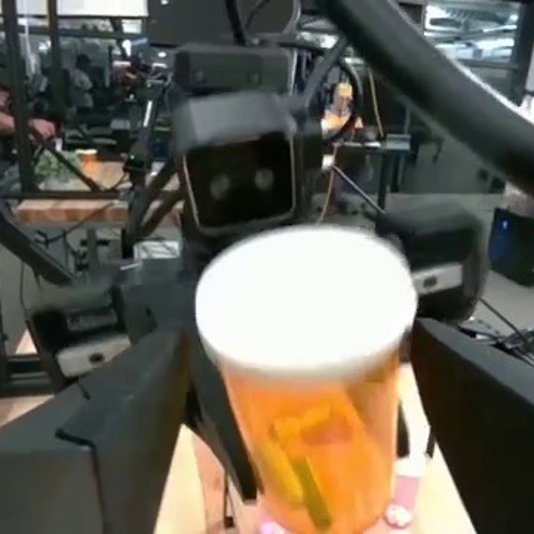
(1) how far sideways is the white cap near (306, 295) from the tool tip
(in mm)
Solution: Left by 2 mm.
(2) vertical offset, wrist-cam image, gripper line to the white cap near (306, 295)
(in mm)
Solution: Up by 15 mm.
